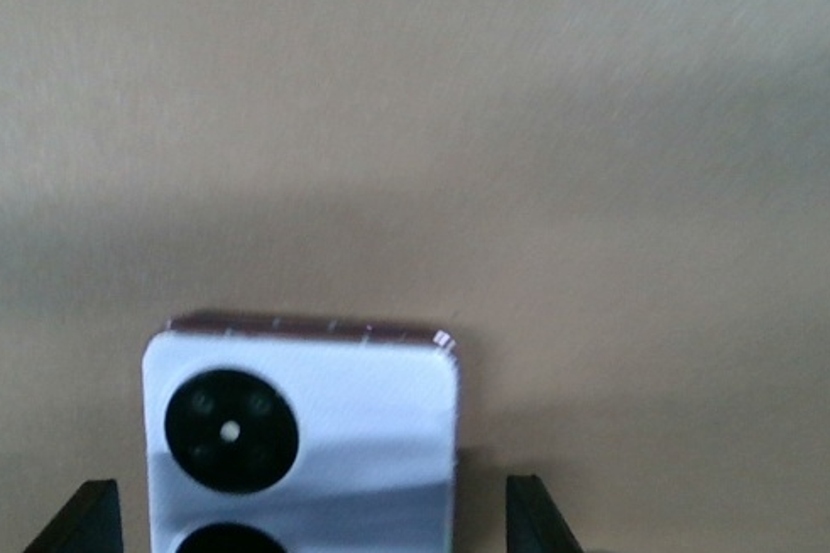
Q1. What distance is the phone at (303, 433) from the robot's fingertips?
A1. 0.8 in

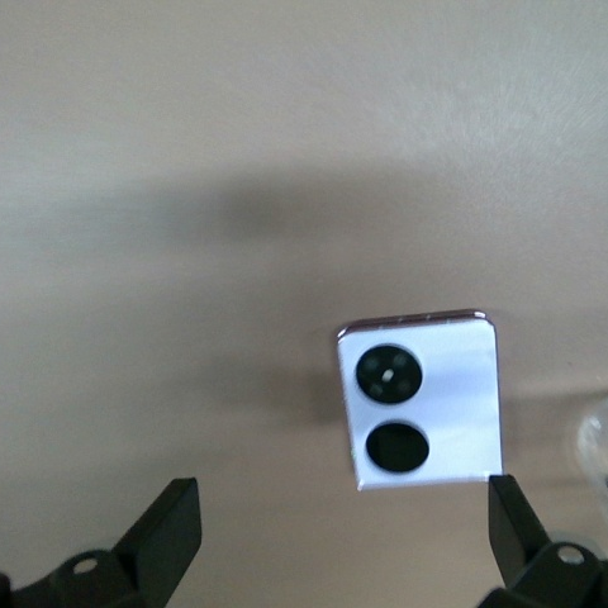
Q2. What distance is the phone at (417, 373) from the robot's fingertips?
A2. 3.6 in

